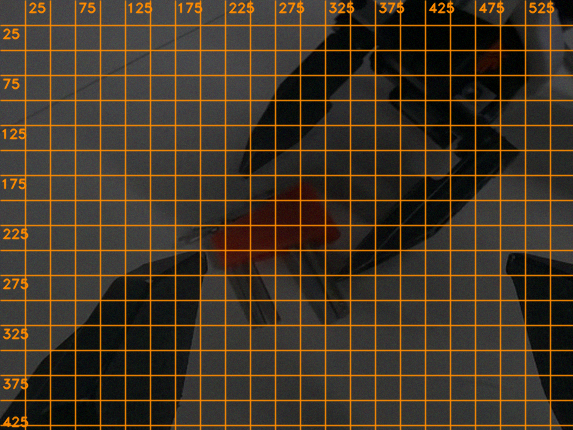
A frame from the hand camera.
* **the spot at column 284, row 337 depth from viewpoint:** 0.159 metres.
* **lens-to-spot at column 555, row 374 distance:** 0.079 metres.
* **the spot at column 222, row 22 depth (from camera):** 0.281 metres.
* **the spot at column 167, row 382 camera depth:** 0.080 metres.
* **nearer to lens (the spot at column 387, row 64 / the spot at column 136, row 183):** The spot at column 387, row 64.
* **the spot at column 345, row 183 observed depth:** 0.199 metres.
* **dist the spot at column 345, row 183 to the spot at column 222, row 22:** 0.147 metres.
